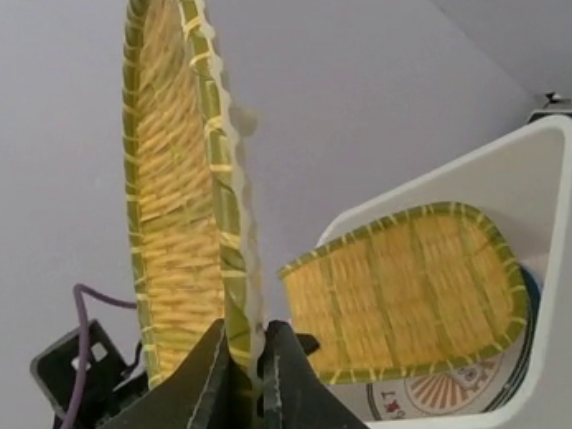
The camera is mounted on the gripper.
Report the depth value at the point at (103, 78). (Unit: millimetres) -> 747 millimetres
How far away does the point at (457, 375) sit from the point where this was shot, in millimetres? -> 619 millimetres
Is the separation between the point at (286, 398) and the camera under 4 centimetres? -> no
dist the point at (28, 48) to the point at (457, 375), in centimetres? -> 57.2 centimetres
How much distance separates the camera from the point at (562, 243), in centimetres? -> 45.0 centimetres
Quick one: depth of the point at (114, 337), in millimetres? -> 793 millimetres
